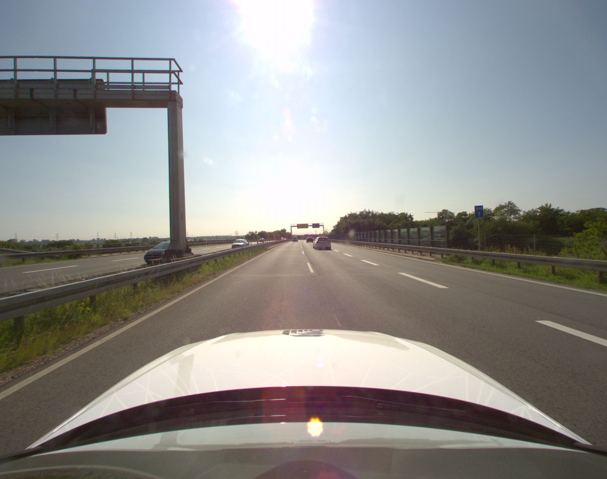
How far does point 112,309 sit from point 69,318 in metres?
0.83

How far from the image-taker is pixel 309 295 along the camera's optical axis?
6602 mm

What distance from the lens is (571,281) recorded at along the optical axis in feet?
26.8

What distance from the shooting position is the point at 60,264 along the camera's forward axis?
55.1 ft

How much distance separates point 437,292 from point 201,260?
8.42m

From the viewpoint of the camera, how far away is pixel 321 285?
25.7ft

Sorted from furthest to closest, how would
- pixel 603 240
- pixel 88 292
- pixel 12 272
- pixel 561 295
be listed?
pixel 12 272 > pixel 603 240 > pixel 561 295 > pixel 88 292

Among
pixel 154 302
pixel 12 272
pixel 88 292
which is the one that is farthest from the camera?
pixel 12 272

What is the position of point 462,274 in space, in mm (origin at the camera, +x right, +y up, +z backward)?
(6409, -1372, -10236)

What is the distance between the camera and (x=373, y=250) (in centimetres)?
2606

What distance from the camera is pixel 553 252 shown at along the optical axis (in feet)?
35.4

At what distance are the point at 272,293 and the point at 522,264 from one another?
10.9 m

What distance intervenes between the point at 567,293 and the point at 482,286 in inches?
75.1

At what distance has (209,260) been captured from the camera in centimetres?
1085

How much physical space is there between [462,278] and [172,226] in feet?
34.7

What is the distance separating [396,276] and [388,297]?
11.6 feet

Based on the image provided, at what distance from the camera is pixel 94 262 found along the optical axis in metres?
18.6

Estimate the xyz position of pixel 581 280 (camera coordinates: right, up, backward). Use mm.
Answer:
(8891, -1297, -8198)

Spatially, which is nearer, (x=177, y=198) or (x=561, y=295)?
(x=561, y=295)

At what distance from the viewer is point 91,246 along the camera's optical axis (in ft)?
77.3

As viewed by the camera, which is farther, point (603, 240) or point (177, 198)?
point (603, 240)

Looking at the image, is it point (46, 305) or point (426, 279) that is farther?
point (426, 279)

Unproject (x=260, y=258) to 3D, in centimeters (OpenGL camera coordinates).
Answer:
(-305, -134, -1781)
